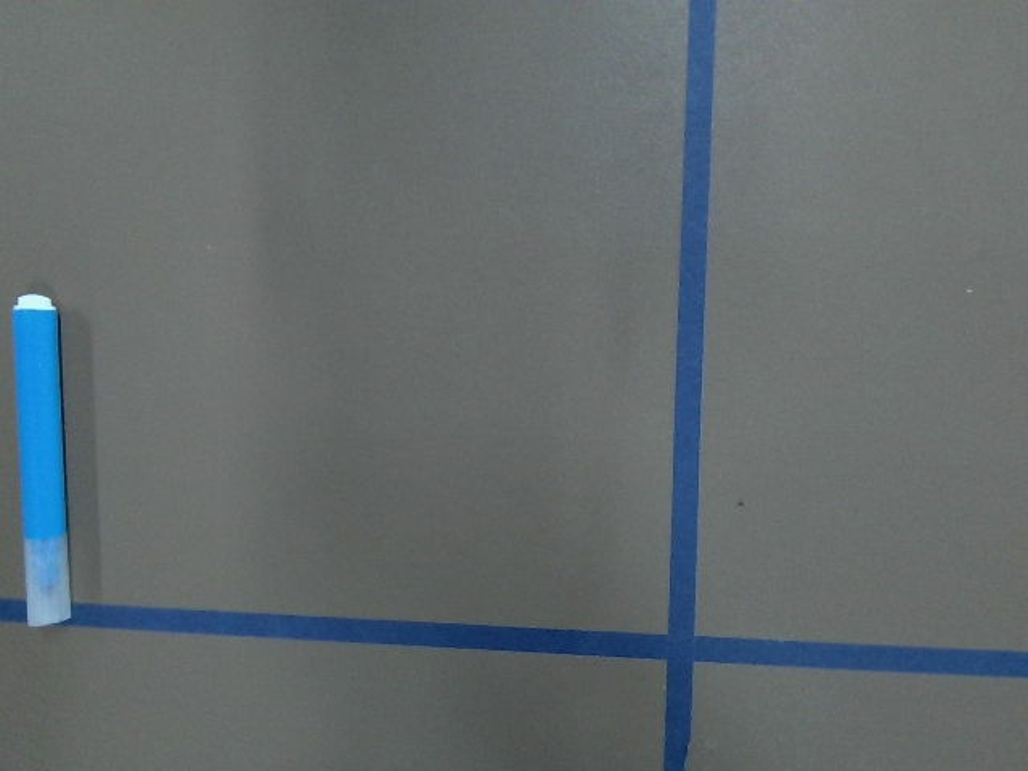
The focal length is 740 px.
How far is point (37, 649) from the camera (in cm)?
31.3
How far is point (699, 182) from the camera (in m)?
0.281
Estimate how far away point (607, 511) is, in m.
0.288
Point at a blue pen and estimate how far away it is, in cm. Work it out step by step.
Position in the image: (40, 458)
Edge pixels: (34, 294), (49, 625)
Apparent span = √((49 − 34)² + (625 − 294)²) = 331 px
Real span ≈ 13.6 cm
Distance = focal length × real span / apparent span = 740 × 13.6 / 331 = 30.4 cm
